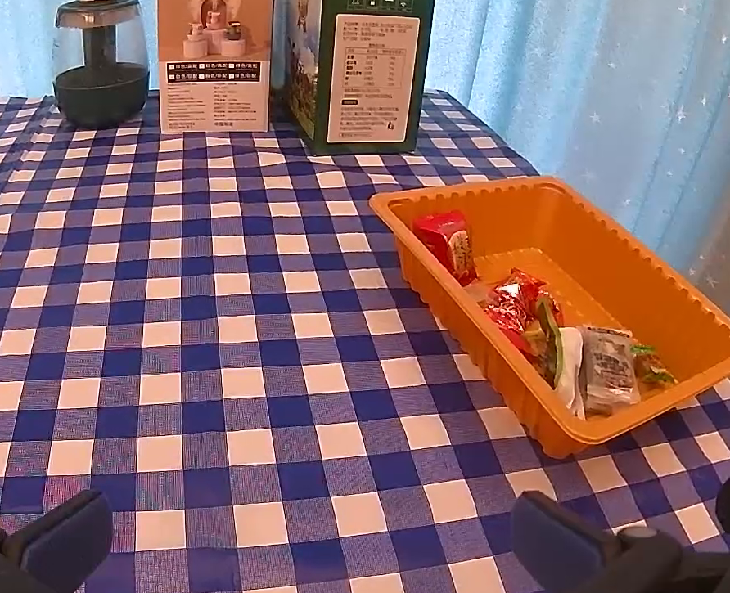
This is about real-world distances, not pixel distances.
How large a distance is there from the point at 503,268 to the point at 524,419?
191 mm

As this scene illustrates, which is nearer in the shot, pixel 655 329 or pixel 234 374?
pixel 234 374

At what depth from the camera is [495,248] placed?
0.565 metres

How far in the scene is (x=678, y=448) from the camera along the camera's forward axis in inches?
15.69

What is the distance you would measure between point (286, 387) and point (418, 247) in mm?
138

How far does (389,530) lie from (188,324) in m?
0.216

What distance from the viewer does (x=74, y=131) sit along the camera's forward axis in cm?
69.1

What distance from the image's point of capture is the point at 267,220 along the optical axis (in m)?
0.562

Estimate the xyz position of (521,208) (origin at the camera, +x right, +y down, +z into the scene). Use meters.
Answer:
(0.148, -0.084, 0.563)

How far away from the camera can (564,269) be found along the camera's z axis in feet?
1.843

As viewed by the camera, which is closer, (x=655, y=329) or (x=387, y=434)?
(x=387, y=434)

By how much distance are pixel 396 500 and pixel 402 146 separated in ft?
1.548

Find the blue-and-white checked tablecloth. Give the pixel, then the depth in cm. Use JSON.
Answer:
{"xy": [166, 354], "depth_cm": 41.3}

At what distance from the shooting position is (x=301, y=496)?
337 mm

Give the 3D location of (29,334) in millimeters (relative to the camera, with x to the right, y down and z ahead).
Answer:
(-250, 25, 408)

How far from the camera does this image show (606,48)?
36.16 inches

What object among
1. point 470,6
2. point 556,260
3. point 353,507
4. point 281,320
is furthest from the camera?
point 470,6

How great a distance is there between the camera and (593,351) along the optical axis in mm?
440
